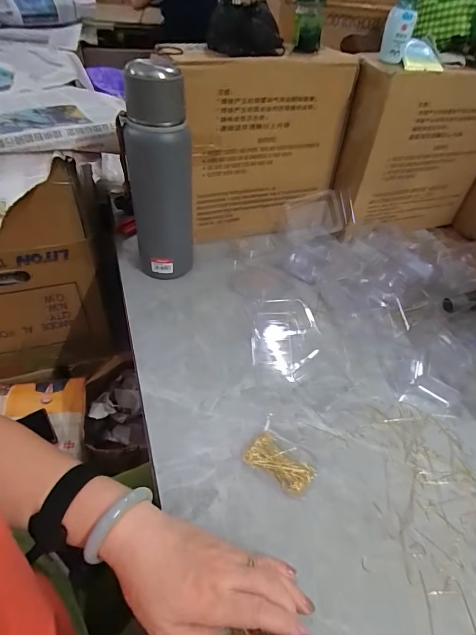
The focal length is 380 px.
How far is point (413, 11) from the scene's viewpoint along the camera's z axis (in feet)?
1.74

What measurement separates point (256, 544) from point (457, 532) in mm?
195

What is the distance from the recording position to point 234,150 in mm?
591

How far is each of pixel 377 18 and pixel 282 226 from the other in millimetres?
422

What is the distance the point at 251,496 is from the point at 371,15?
0.84 metres

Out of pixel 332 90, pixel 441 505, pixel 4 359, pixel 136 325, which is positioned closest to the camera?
pixel 441 505

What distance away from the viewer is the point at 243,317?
543 mm

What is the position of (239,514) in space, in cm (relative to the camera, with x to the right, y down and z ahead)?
(0.2, 18.6, 35.2)

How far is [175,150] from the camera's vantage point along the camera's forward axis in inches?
18.66

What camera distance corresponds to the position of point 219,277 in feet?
2.01

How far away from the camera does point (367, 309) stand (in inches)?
21.78

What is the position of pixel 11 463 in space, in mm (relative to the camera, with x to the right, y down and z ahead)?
(-193, 125, 322)

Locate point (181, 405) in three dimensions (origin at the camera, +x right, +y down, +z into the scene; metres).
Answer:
(-0.065, 0.102, 0.436)

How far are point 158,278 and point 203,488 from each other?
0.34 metres

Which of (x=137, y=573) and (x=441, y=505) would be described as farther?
(x=441, y=505)

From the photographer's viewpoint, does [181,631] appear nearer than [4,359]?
Yes

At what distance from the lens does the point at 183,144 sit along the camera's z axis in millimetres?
472

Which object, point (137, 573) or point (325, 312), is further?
point (325, 312)

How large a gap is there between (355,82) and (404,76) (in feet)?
0.23

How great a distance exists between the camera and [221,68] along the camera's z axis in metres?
0.51

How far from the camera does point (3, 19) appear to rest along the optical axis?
1.22 metres

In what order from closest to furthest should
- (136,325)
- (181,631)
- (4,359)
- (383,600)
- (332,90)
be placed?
(181,631)
(383,600)
(136,325)
(332,90)
(4,359)

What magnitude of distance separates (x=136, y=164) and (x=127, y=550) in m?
0.44
